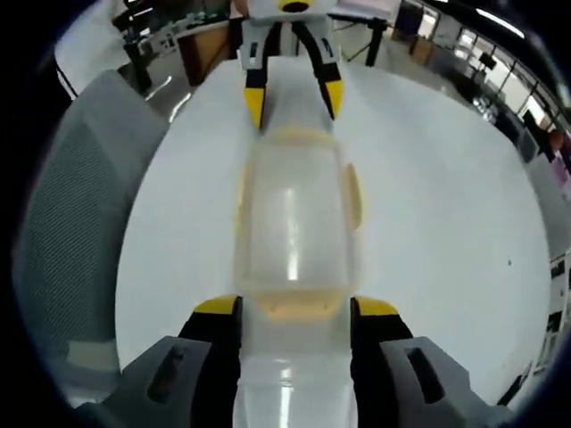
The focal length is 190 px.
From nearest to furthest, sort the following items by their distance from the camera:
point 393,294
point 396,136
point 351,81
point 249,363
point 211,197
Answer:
point 249,363 → point 393,294 → point 211,197 → point 396,136 → point 351,81

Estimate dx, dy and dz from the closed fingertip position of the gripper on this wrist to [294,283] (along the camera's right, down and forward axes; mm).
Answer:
(-9, 0, 22)

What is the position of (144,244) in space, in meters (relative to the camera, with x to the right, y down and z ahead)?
(-0.160, 0.032, 0.158)

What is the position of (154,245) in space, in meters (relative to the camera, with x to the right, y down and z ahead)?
(-0.144, 0.032, 0.159)

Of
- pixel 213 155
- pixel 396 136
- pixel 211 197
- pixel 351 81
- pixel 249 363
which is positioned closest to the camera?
pixel 249 363

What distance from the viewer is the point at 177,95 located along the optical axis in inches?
59.65

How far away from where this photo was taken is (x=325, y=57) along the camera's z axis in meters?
0.145

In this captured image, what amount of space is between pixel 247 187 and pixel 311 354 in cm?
16.7

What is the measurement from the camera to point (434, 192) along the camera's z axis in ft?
0.625

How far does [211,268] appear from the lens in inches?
6.03

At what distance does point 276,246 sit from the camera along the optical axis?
16.2 cm

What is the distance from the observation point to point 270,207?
0.580 feet

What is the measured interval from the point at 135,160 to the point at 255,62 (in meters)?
0.211

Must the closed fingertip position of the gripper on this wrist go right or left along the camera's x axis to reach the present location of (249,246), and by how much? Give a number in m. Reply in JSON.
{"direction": "left", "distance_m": 0.049}

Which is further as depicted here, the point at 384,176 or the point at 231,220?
the point at 384,176

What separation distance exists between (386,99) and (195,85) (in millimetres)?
2113

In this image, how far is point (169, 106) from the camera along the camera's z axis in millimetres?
1439

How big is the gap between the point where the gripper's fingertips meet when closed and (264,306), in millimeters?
42

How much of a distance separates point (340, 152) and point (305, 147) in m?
0.041

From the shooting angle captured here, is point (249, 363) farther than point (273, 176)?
No

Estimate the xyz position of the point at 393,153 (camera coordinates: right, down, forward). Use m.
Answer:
(0.130, -0.080, 0.211)

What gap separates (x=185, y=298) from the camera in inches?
5.54

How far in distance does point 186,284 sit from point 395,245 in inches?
7.94

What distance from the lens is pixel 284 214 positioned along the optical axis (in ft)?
0.571

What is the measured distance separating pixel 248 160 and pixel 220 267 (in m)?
0.118

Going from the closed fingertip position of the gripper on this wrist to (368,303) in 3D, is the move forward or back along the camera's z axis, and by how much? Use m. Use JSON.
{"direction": "back", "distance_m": 0.034}

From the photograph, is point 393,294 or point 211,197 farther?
point 211,197
